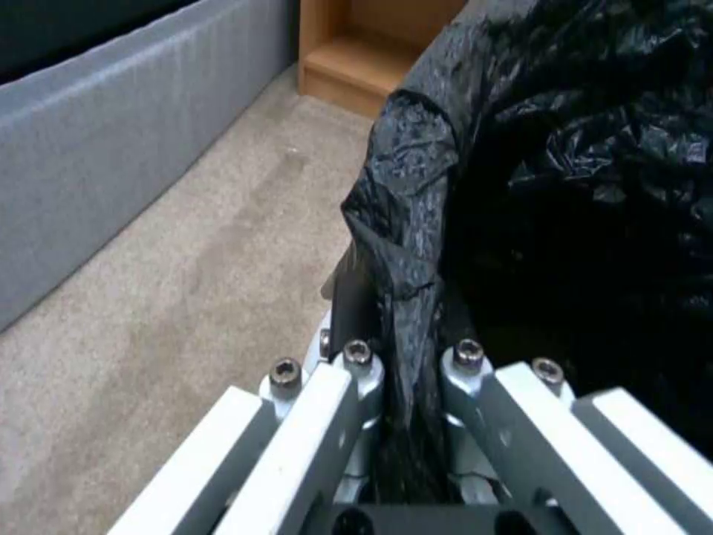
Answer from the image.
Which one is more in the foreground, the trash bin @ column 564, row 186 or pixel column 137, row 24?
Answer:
Should be the trash bin @ column 564, row 186.
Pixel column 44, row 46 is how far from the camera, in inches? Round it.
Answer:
Maybe 16 inches.
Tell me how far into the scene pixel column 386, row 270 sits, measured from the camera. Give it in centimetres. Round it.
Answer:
Estimated at 10 centimetres.
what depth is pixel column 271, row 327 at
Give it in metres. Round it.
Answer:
The depth is 0.49 metres.
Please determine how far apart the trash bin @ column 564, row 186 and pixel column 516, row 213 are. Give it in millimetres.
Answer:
Around 25 millimetres.
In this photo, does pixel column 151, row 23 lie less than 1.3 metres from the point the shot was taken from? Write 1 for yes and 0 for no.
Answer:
1
